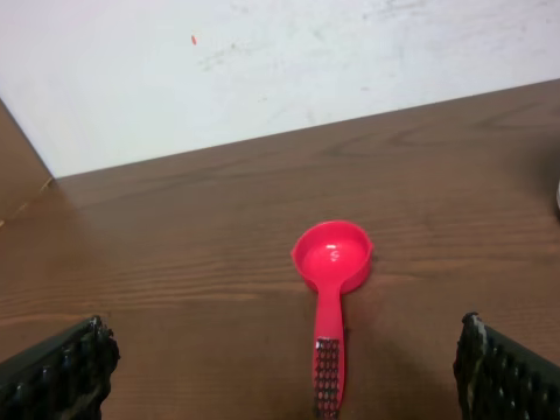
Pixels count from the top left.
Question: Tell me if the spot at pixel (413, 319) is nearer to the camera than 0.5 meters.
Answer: Yes

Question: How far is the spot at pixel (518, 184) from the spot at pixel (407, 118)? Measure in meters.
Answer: 0.215 meters

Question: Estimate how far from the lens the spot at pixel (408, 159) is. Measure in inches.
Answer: 17.7 inches

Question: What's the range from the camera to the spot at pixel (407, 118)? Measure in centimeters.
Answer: 54.2 centimeters

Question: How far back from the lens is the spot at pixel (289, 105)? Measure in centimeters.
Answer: 58.5 centimeters

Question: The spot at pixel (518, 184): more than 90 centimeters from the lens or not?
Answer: No

